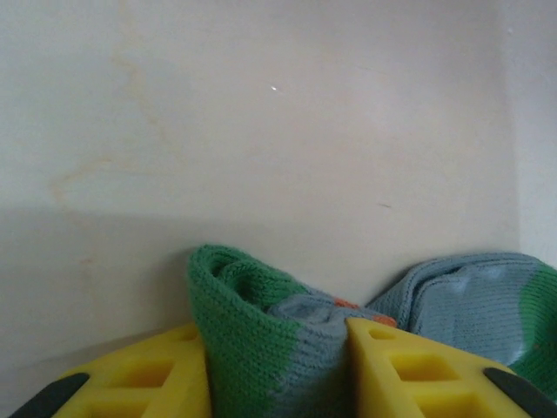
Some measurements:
distance from camera to pixel (279, 104)?
[A] 8.4 centimeters [B] 4.3 centimeters [C] 2.1 centimeters
A
depth of the socks near (231, 292)
[A] 7.1 centimeters [B] 10.3 centimeters [C] 4.9 centimeters
A
Along the viewing direction, how far away is pixel (520, 103)?
[A] 6.0 centimeters [B] 3.0 centimeters [C] 12.0 centimeters
C
Give me the range from the camera to pixel (63, 187).
[A] 7.0 centimeters [B] 13.1 centimeters [C] 24.4 centimeters
A
Depth of pixel (331, 201) from the viewer?
[A] 19.7 centimeters [B] 4.9 centimeters [C] 9.8 centimeters [D] 2.4 centimeters
C
What is the distance between the camera and pixel (197, 158)?
[A] 1.8 centimeters [B] 3.7 centimeters [C] 0.8 centimeters [D] 8.0 centimeters
D
Estimate the true distance between the socks near (231, 292) and pixel (368, 44).
[A] 0.9 centimeters [B] 7.2 centimeters [C] 1.8 centimeters [D] 3.6 centimeters
B
